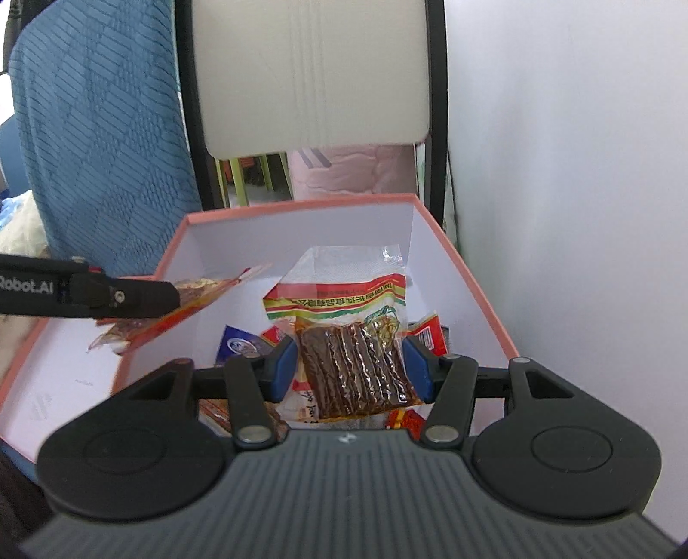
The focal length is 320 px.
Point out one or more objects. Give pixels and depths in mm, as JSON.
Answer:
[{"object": "brown dried-tofu packet", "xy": [355, 370], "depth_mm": 137}, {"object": "open pink box", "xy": [456, 258], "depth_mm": 305}]

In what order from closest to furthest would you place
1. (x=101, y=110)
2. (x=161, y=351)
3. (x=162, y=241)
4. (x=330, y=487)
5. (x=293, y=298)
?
(x=330, y=487) → (x=293, y=298) → (x=161, y=351) → (x=101, y=110) → (x=162, y=241)

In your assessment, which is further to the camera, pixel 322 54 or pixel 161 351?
pixel 322 54

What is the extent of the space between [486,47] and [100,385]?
35.61 inches

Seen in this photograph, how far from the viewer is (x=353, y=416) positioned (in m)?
0.129

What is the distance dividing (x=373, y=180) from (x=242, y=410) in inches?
38.33

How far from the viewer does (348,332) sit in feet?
0.484

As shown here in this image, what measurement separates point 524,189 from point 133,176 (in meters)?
0.637

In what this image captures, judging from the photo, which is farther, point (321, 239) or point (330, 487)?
point (321, 239)

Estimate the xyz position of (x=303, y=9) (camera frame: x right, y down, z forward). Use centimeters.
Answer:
(-5.4, -30.8, 28.8)

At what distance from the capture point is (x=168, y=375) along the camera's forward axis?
0.076 metres

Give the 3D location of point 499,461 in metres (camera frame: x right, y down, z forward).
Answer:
(0.027, 0.035, 0.046)

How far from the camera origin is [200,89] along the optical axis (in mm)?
327

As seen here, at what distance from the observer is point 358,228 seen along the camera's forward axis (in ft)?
1.377

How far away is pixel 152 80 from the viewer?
0.913ft

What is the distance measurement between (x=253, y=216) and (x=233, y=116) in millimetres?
134

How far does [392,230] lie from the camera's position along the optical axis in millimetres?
427

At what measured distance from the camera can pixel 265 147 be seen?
15.17 inches
